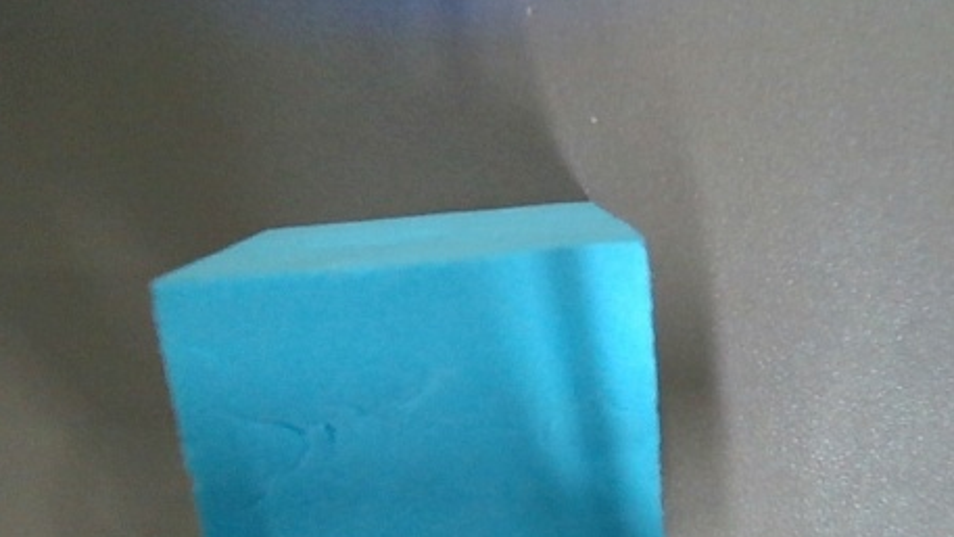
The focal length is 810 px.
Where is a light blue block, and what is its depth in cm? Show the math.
Pixel: (416, 398)
Edge pixels: (189, 470), (656, 418)
Apparent span = √((656 - 189)² + (470 - 418)²) = 470 px
Real span ≈ 5.9 cm
Depth = focal length × real span / apparent span = 810 × 5.9 / 470 = 10.2 cm
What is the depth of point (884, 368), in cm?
16.7
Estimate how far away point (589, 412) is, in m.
0.10
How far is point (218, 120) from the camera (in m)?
0.16
